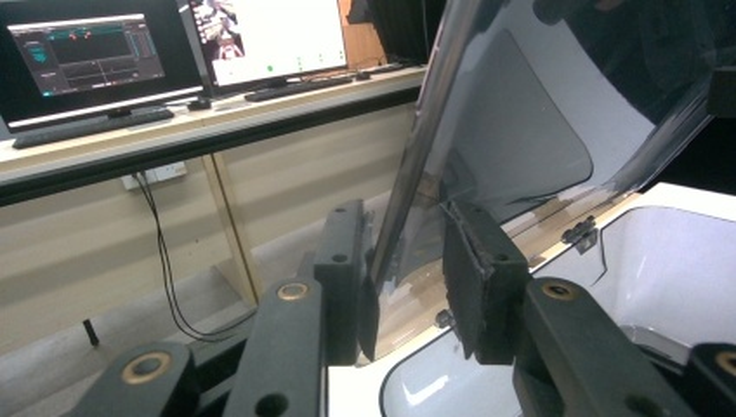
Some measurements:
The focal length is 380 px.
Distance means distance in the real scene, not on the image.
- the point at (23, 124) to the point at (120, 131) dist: 0.346 m.
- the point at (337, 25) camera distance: 1.624 m.
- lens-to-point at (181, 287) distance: 1.593 m.
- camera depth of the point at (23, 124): 1.192 m.
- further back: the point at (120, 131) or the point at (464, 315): The point at (120, 131).
